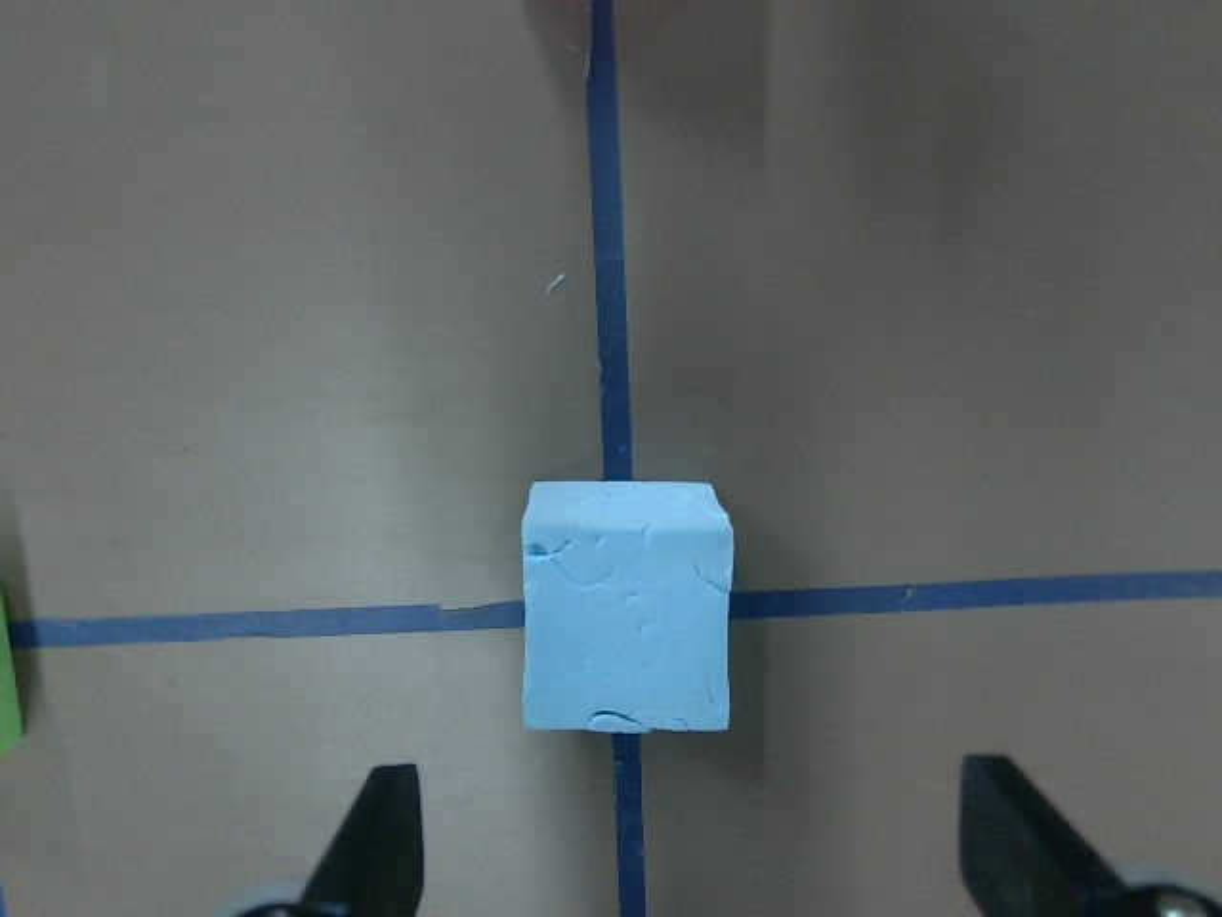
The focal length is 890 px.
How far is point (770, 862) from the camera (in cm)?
33.1
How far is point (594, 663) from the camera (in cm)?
25.1
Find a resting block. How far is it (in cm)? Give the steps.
Location: (625, 558)
Edges: (526, 607), (726, 607)
Span in the image = 726 − 526 = 200 px
True span ≈ 5.6 cm
Distance from the camera = focal length × true span / span in the image = 890 × 5.6 / 200 = 24.9 cm
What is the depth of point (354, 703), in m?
0.318
